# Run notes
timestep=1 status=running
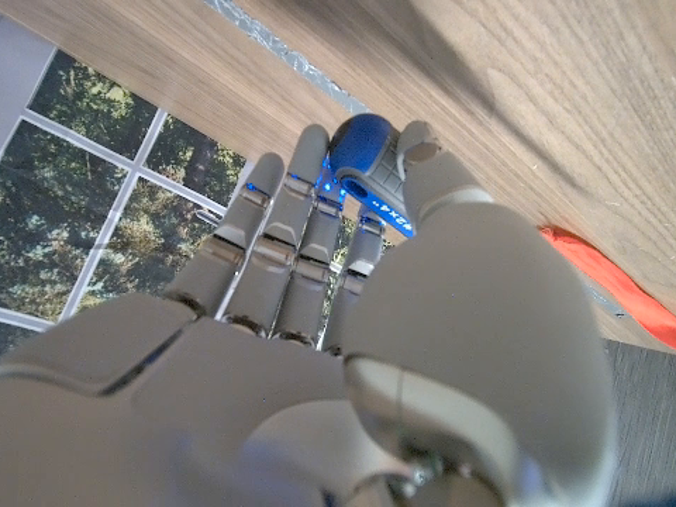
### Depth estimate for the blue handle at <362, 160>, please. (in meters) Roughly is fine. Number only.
0.12

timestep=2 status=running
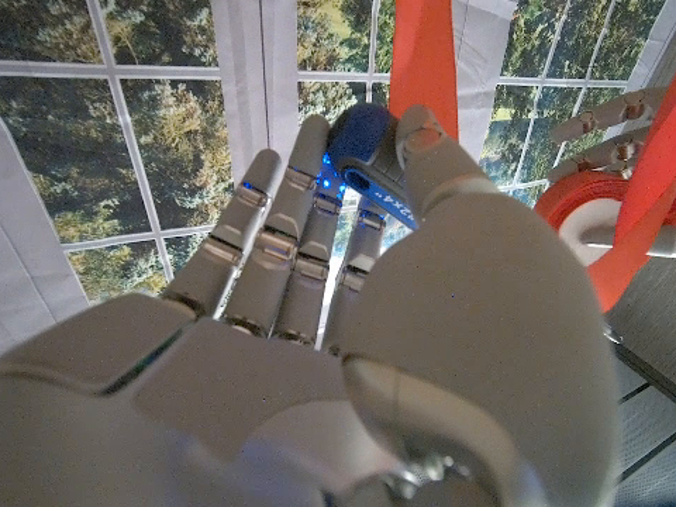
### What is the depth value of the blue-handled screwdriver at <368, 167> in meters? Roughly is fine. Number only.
0.12

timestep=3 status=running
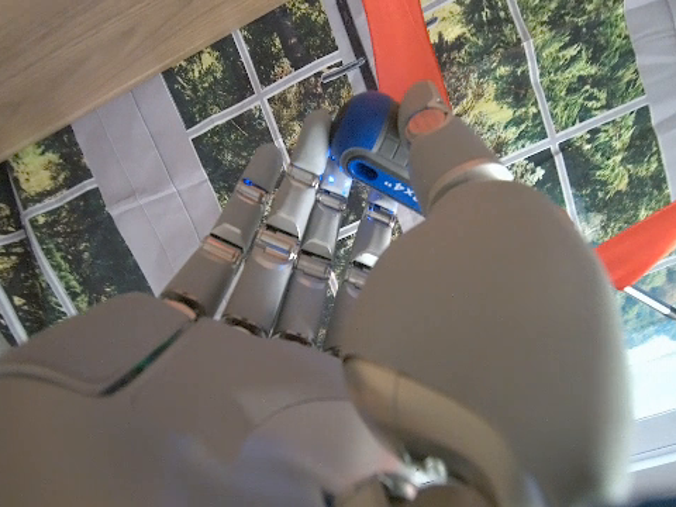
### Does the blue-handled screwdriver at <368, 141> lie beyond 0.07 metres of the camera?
yes

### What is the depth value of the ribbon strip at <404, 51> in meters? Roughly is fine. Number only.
0.15

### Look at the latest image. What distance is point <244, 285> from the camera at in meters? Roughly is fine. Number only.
0.11

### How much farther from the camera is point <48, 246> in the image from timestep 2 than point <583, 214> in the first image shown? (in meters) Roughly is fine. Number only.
0.16

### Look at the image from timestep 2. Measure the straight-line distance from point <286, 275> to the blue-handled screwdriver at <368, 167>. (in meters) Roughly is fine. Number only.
0.05

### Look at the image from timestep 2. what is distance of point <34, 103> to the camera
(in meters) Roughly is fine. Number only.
0.35

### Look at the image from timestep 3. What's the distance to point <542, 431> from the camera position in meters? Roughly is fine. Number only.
0.04

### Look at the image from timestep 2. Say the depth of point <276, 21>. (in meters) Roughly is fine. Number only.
0.40

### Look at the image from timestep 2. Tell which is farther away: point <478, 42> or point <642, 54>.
point <642, 54>

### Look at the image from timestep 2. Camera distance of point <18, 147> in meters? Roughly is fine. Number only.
0.36

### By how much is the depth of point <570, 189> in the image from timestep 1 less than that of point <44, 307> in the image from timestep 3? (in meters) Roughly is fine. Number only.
0.25

